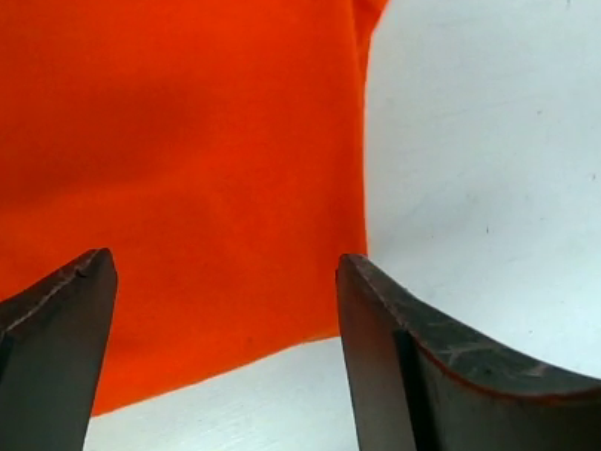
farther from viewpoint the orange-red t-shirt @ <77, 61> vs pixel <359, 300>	the orange-red t-shirt @ <77, 61>
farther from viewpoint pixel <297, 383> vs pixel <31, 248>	pixel <297, 383>
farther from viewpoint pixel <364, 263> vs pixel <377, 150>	pixel <377, 150>
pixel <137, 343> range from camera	23 cm
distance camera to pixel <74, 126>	20 cm
